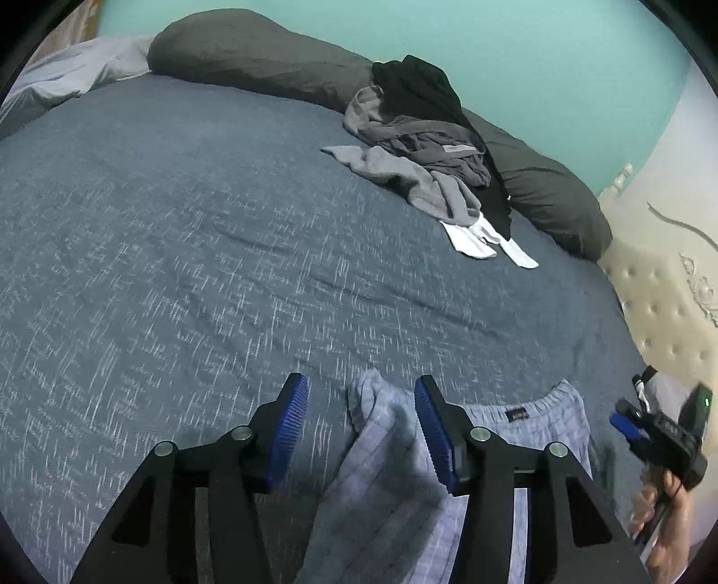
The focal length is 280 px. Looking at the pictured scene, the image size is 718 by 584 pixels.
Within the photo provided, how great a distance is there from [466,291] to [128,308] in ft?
1.113

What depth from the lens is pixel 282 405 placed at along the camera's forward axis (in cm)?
9.2

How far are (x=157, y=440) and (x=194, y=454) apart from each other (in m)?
0.069

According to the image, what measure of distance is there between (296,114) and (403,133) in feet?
0.783

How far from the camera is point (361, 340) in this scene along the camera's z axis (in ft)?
0.671

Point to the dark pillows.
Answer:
(251, 59)

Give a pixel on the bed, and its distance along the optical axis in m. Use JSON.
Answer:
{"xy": [180, 270], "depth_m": 0.168}

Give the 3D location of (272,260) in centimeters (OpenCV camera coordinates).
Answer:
(-7.1, -3.7, 21.4)

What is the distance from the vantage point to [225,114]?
37.9 centimetres

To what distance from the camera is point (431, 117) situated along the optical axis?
0.506 meters

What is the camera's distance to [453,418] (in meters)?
0.086

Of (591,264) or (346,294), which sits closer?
(346,294)

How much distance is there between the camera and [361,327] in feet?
0.695

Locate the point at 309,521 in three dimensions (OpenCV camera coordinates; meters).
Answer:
(-0.027, 0.116, 0.113)

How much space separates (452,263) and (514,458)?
0.309 meters

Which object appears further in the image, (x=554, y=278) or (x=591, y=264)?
(x=591, y=264)

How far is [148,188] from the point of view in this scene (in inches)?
7.76

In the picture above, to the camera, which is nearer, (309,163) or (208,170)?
(208,170)

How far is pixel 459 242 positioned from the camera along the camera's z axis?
0.394 meters
